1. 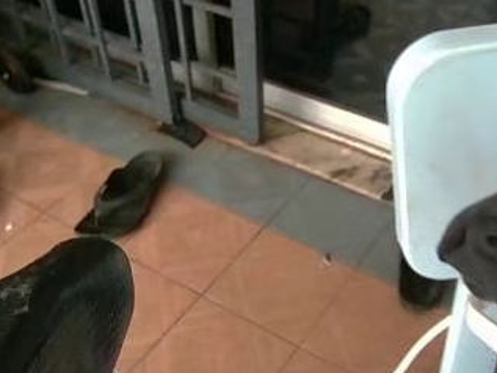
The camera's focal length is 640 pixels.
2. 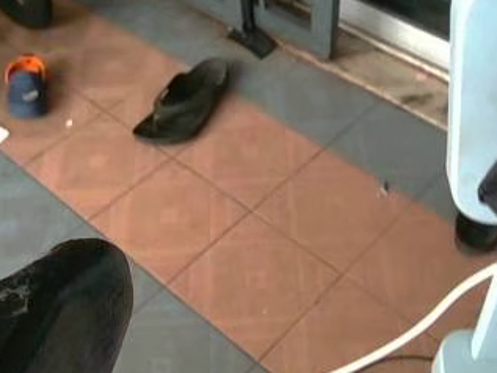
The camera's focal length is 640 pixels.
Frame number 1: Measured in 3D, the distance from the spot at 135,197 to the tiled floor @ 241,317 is 30.0 cm.
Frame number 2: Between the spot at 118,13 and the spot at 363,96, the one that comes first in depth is the spot at 363,96.
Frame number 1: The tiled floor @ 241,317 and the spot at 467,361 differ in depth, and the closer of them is the spot at 467,361.
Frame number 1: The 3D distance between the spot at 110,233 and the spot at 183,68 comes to 36.3 cm.
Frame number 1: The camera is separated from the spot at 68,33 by 135.9 cm.
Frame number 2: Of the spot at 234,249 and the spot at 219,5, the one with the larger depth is the spot at 219,5.
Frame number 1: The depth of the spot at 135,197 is 114.2 cm.
